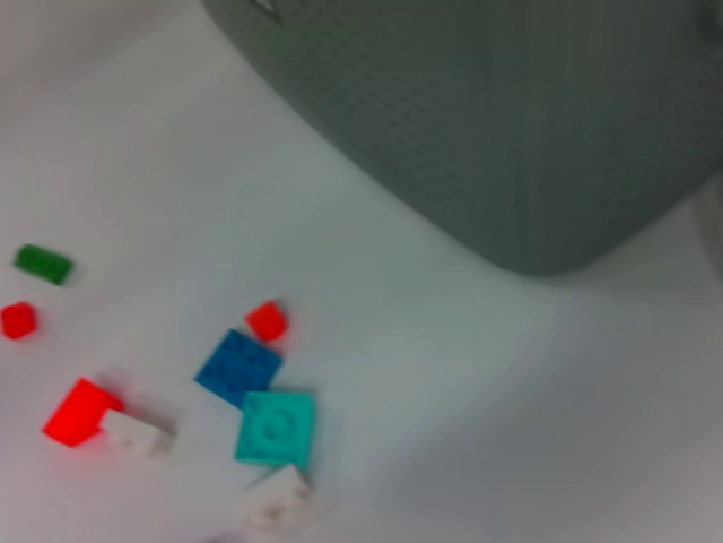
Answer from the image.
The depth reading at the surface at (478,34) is 19.3cm.
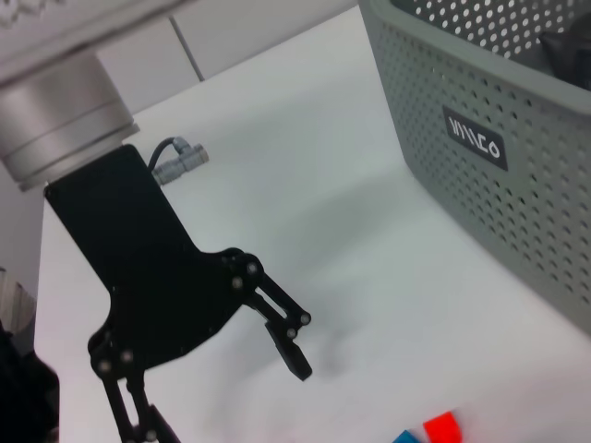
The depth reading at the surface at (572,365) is 29.9cm.
